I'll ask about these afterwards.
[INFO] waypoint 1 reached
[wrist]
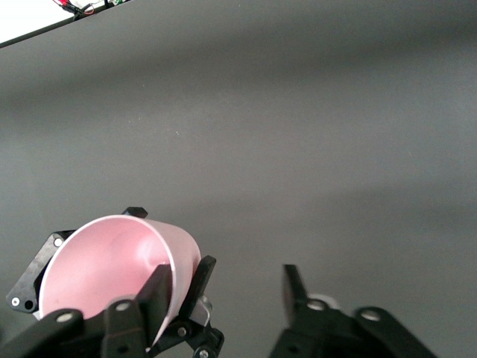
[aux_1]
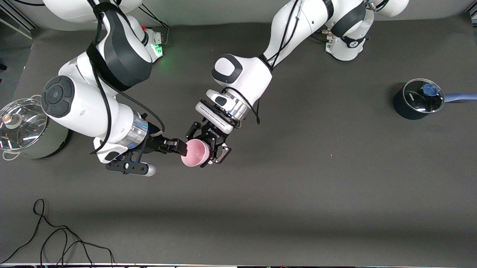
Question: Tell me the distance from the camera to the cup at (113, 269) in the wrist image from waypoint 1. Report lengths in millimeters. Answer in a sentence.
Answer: The distance between the lens and the cup at (113, 269) in the wrist image from waypoint 1 is 201 mm.

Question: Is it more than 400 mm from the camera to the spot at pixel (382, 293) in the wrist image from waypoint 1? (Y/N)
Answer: Y.

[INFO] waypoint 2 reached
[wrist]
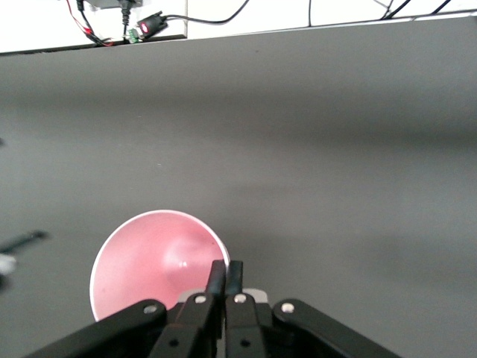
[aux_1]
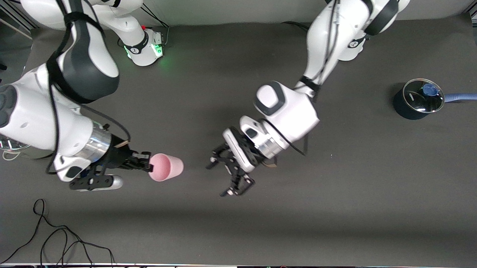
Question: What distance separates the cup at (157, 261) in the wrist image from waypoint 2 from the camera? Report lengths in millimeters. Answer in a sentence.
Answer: From the lens, the cup at (157, 261) in the wrist image from waypoint 2 is about 206 mm away.

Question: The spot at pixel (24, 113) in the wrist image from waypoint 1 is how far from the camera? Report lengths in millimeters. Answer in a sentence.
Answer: The range from the camera to the spot at pixel (24, 113) in the wrist image from waypoint 1 is 619 mm.

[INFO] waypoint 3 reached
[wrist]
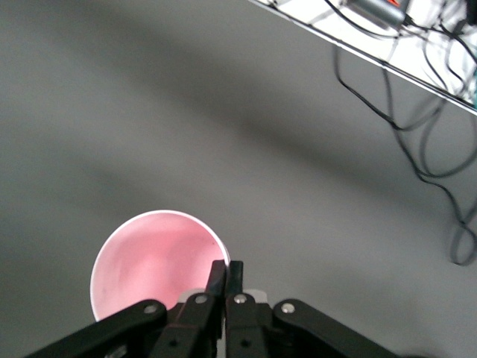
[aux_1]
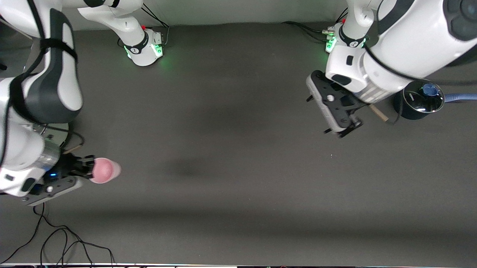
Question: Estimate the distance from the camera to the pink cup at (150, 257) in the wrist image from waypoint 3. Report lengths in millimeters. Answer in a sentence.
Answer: The distance between the lens and the pink cup at (150, 257) in the wrist image from waypoint 3 is 197 mm.

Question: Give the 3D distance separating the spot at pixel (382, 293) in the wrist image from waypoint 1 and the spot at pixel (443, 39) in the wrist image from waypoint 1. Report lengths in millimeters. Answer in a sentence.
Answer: The spot at pixel (382, 293) in the wrist image from waypoint 1 and the spot at pixel (443, 39) in the wrist image from waypoint 1 are 404 mm apart.

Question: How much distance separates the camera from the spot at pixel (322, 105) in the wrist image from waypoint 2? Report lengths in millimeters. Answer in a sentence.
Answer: Seen from the camera, the spot at pixel (322, 105) in the wrist image from waypoint 2 lies at a depth of 492 mm.

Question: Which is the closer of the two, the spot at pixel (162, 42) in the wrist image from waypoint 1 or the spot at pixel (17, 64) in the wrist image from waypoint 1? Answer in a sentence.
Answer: Of the spot at pixel (162, 42) in the wrist image from waypoint 1 and the spot at pixel (17, 64) in the wrist image from waypoint 1, the lower depth value goes to the spot at pixel (162, 42) in the wrist image from waypoint 1.

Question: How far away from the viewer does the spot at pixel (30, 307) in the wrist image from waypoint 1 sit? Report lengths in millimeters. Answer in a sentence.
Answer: From the lens, the spot at pixel (30, 307) in the wrist image from waypoint 1 is about 196 mm away.

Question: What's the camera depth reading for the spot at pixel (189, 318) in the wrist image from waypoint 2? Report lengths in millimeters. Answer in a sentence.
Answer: The spot at pixel (189, 318) in the wrist image from waypoint 2 has a depth from the camera of 107 mm.

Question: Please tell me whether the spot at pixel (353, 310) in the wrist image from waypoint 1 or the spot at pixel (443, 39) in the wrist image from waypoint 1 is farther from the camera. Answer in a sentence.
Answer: Of the spot at pixel (353, 310) in the wrist image from waypoint 1 and the spot at pixel (443, 39) in the wrist image from waypoint 1, the camera is farther from the spot at pixel (353, 310) in the wrist image from waypoint 1.

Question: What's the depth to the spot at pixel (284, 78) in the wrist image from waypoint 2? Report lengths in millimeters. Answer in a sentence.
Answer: Along the camera's viewing axis, the spot at pixel (284, 78) in the wrist image from waypoint 2 is 507 mm out.

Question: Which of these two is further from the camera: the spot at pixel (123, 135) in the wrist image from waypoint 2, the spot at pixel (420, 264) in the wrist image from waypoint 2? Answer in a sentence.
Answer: Checking the spot at pixel (123, 135) in the wrist image from waypoint 2 against the spot at pixel (420, 264) in the wrist image from waypoint 2, the farther from the camera turns out to be the spot at pixel (123, 135) in the wrist image from waypoint 2.

